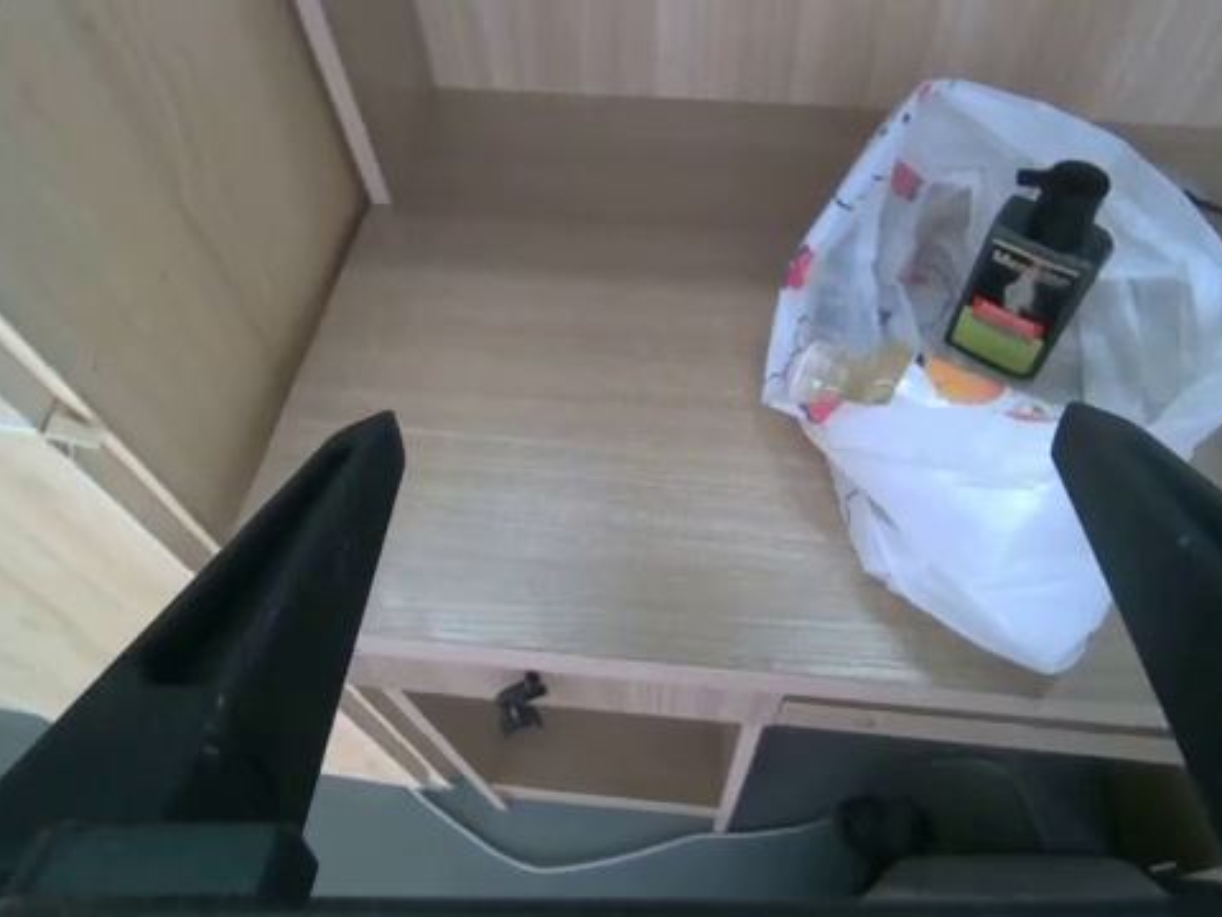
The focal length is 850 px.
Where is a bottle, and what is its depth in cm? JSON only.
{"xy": [1045, 250], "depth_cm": 43.8}
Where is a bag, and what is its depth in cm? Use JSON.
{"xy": [961, 518], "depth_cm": 38.0}
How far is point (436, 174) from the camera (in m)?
0.623
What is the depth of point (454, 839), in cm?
103.0
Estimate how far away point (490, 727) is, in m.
0.916
